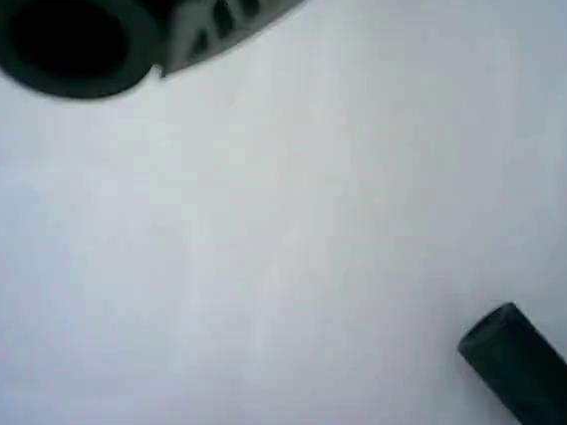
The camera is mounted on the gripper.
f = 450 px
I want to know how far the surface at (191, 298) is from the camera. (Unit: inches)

Roughly 10.4 inches.

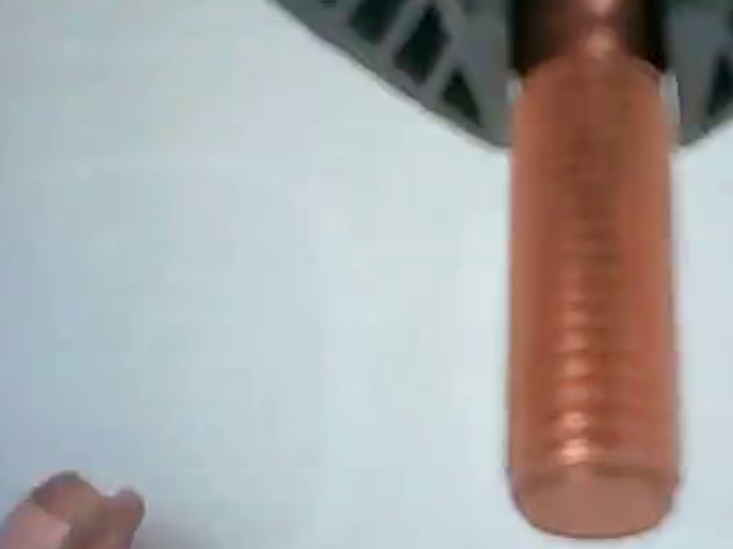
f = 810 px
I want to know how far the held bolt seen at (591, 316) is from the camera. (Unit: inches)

Roughly 3.2 inches.

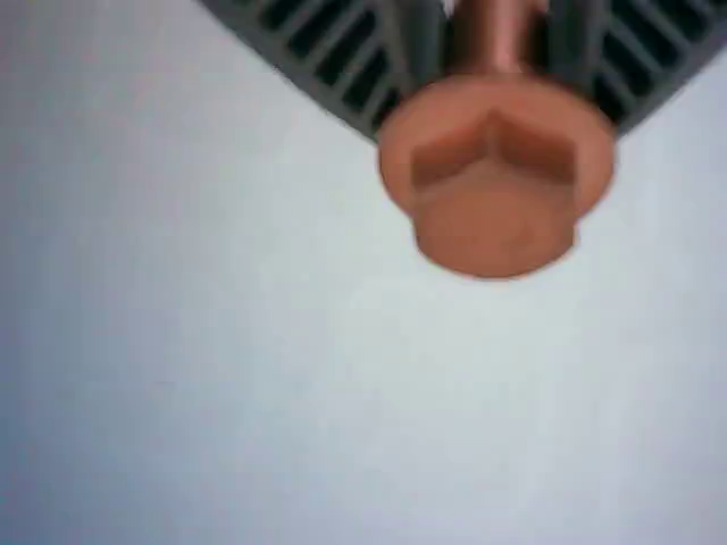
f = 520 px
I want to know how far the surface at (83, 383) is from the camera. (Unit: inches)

Roughly 10.9 inches.

